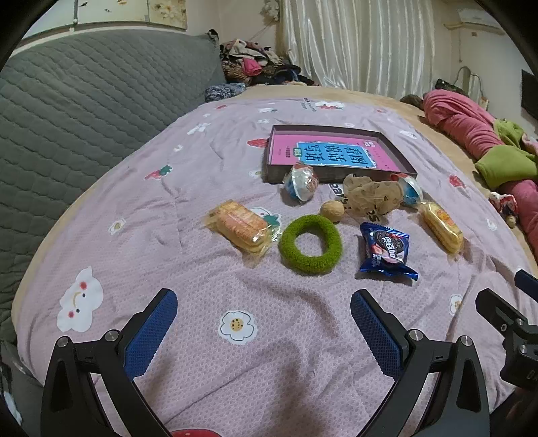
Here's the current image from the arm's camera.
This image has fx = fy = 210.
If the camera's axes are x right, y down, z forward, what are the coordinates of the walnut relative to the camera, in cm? (8.9, -2.6, 26.8)
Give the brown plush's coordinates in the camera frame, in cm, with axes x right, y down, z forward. (14.4, -4.7, 25.0)
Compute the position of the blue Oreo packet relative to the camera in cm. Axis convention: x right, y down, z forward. (13.3, 2.3, 20.0)
